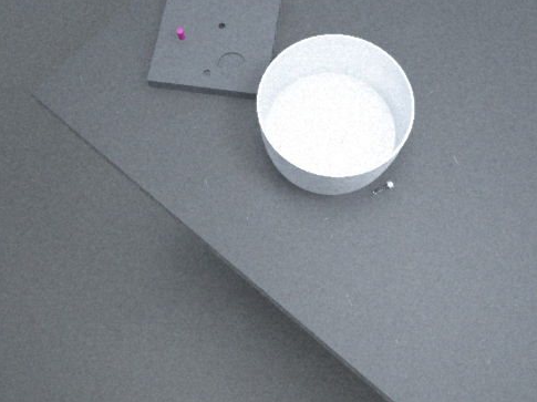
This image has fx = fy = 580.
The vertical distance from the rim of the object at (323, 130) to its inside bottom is 7.8 cm.
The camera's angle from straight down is 16 deg.
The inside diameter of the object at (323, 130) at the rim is 16.9 cm.
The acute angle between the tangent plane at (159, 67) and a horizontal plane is 0 deg.
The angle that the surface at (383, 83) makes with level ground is 85 deg.
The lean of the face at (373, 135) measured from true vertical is 90 deg.
